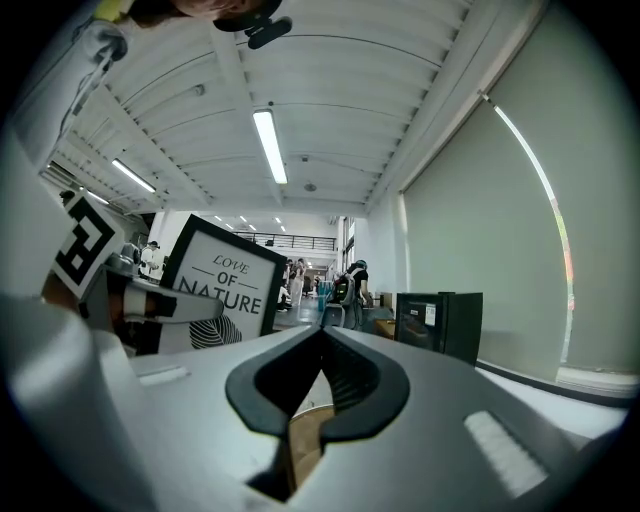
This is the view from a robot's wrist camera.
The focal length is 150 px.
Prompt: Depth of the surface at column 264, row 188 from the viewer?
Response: It's roughly 2.902 metres from the lens.

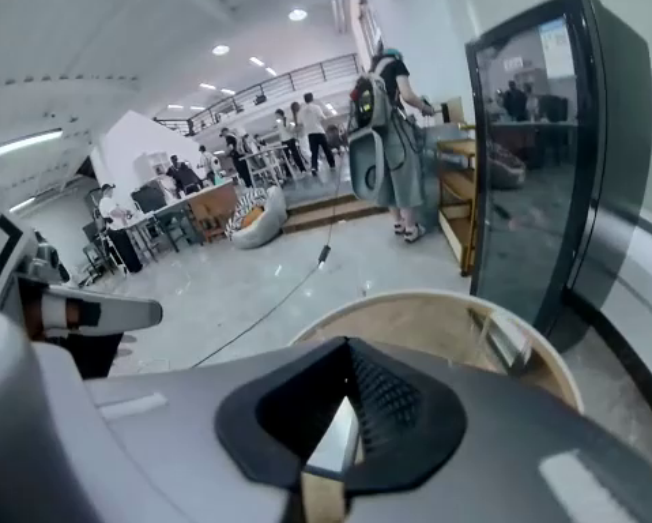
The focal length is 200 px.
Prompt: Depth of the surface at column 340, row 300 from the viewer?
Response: It's roughly 1.246 metres from the lens.

